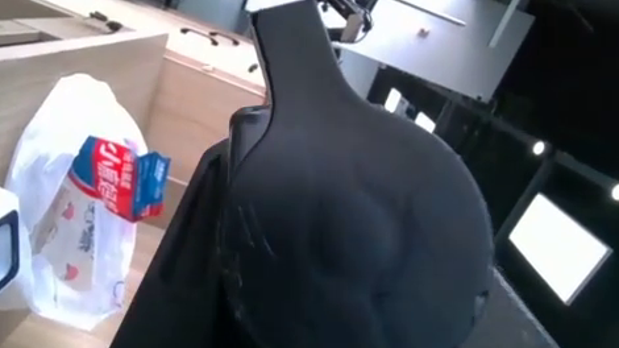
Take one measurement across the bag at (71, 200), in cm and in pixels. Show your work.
True size ≈ 34.3 cm
Edge pixels: (56, 319), (88, 76)
Size in the image = √((88 − 56)² + (319 − 76)²) = 245 px
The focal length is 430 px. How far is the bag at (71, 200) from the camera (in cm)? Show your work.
Distance = focal length × true size / size in the image = 430 × 34.3 / 245 = 60.2 cm
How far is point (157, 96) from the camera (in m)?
1.009
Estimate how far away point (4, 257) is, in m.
0.470
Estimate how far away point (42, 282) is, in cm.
62.3
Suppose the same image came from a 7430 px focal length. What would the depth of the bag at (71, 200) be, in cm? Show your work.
Distance = focal length × true size / size in the image = 7430 × 34.3 / 245 = 1040.2 cm
